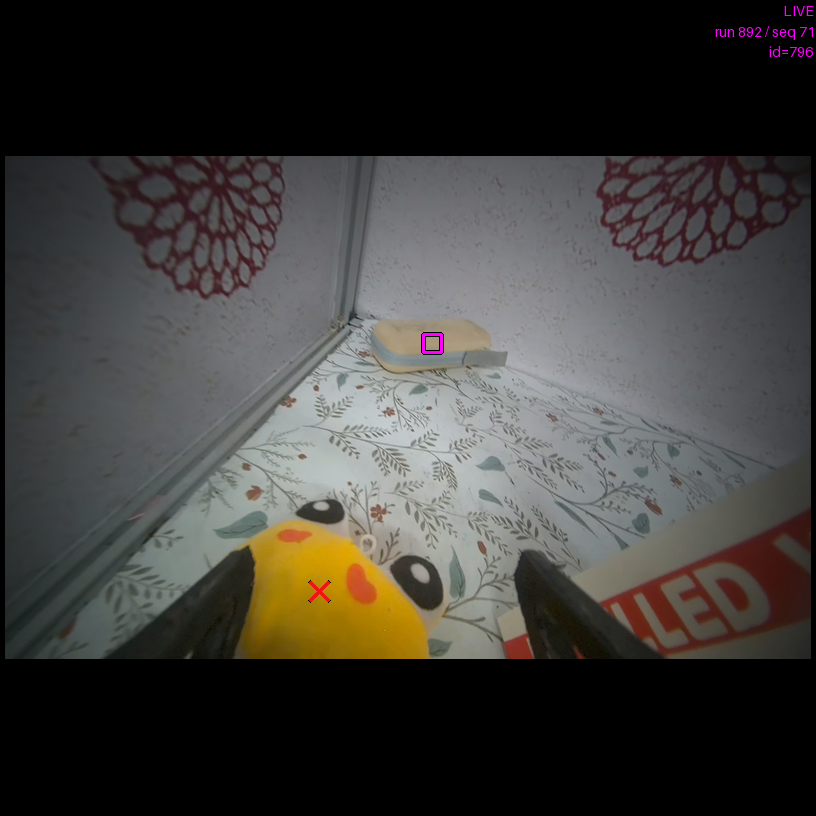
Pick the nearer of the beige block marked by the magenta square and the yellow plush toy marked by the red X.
the yellow plush toy

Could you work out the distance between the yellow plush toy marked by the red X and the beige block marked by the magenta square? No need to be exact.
30 centimetres

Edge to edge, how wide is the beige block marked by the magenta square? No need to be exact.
7 centimetres

